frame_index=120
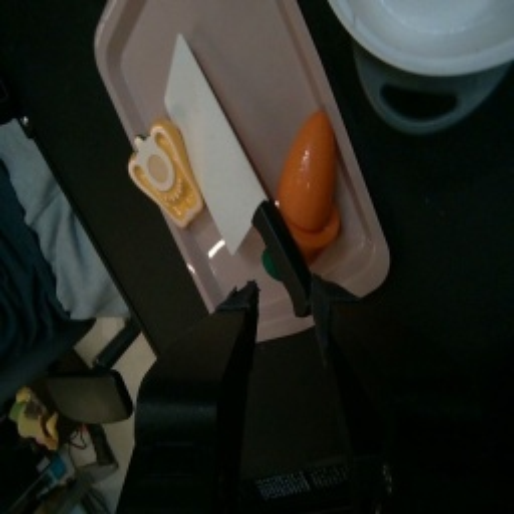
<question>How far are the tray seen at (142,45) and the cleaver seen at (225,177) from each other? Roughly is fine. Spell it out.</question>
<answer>ten centimetres</answer>
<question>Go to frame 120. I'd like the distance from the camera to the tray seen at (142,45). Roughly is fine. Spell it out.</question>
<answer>twenty-three centimetres</answer>
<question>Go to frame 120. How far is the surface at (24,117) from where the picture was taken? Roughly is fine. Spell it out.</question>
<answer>thirty-one centimetres</answer>
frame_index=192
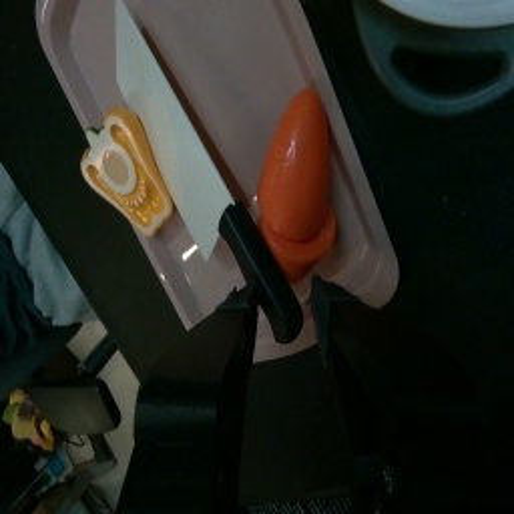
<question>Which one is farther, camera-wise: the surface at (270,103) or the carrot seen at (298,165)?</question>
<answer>the surface at (270,103)</answer>
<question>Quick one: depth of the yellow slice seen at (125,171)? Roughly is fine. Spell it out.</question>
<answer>eighteen centimetres</answer>
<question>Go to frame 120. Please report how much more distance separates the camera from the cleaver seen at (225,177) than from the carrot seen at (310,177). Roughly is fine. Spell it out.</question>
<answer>three centimetres</answer>
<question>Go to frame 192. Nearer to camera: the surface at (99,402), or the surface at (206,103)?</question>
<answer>the surface at (206,103)</answer>
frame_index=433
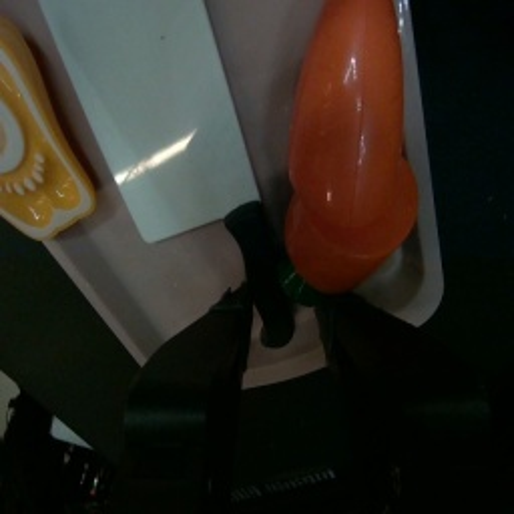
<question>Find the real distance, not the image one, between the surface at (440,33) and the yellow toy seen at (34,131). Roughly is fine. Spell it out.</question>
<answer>thirteen centimetres</answer>
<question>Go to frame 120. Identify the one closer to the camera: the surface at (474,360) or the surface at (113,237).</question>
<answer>the surface at (474,360)</answer>
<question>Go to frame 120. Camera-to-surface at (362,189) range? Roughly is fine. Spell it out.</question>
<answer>eighteen centimetres</answer>
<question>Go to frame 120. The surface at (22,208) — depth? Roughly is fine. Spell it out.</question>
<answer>fifty-six centimetres</answer>
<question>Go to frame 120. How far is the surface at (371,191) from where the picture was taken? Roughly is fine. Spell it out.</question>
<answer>nineteen centimetres</answer>
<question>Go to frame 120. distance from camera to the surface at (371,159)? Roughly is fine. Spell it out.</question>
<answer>nineteen centimetres</answer>
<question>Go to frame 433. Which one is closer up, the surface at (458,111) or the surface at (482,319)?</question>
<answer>the surface at (458,111)</answer>
